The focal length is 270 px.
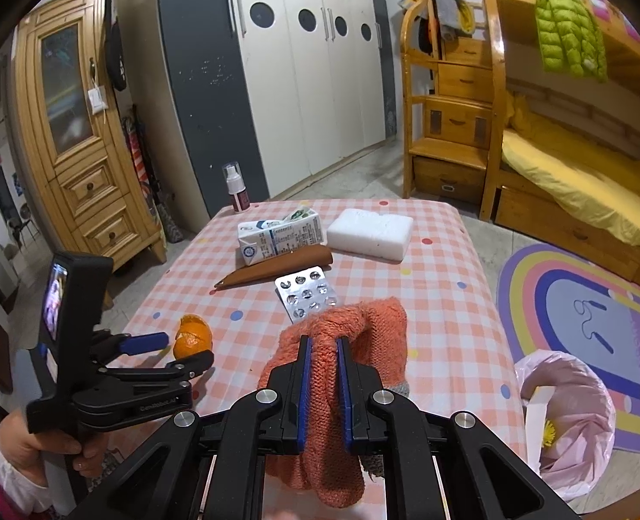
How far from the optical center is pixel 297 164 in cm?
151.0

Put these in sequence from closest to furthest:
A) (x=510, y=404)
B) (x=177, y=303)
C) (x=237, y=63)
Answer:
1. (x=510, y=404)
2. (x=177, y=303)
3. (x=237, y=63)

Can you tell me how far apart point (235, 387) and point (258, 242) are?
0.17m

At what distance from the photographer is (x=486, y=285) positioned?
0.930 feet

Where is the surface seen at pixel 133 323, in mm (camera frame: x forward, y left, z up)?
(284, 248, -80)

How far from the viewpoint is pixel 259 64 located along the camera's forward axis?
3.395ft

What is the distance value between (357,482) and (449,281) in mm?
240

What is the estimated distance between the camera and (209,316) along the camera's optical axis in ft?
0.91

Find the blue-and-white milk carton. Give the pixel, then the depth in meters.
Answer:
(279, 237), 0.325 meters

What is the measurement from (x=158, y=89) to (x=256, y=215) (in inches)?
37.23

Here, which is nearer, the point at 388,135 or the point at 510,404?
the point at 510,404

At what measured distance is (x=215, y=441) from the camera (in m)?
0.06

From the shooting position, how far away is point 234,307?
0.28 metres

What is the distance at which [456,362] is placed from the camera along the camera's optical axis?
0.640ft

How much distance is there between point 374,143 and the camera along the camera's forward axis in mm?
2164

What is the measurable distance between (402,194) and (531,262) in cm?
79.9

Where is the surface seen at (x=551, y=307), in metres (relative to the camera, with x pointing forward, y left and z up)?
(0.665, -0.818, -0.150)

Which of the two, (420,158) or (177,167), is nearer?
(177,167)
